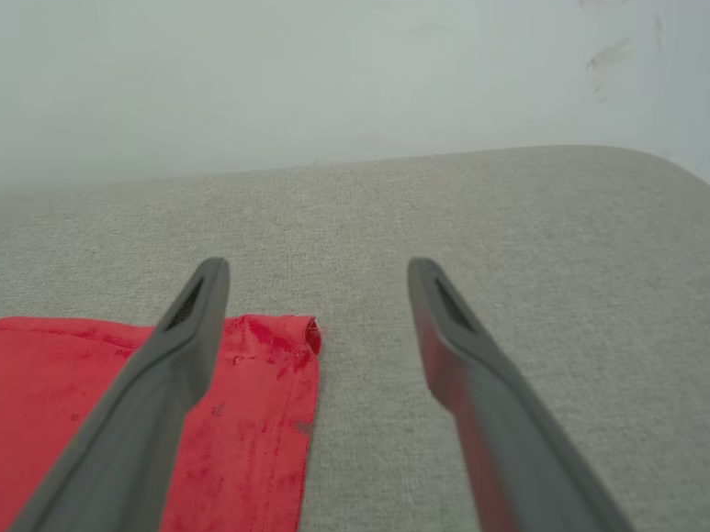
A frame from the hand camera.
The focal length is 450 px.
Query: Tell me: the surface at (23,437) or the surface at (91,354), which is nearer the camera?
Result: The surface at (23,437).
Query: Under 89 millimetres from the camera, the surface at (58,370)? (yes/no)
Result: No.
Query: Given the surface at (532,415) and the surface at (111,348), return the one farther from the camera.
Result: The surface at (111,348).
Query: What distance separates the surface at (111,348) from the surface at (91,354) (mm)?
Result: 11 millimetres.
